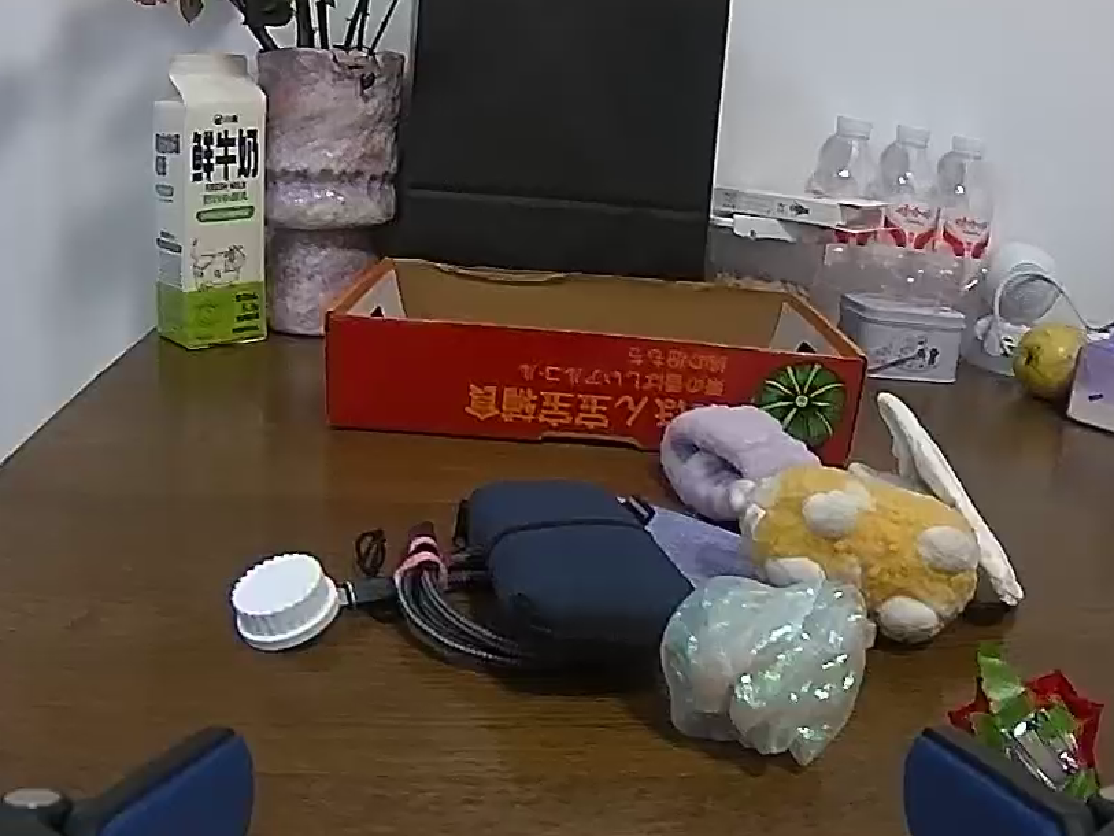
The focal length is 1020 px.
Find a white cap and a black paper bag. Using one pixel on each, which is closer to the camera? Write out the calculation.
White cap: pixel (281, 602), depth ≈ 36.4 cm
Black paper bag: pixel (566, 119), depth ≈ 78.6 cm
Compare the depths: 36.4 < 78.6
Answer: white cap
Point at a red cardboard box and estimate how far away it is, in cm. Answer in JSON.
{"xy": [587, 380], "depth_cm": 59.6}
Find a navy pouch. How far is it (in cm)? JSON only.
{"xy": [573, 565], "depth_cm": 37.0}
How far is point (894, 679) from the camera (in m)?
0.39
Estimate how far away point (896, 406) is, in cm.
45.5
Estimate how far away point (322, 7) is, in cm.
71.7
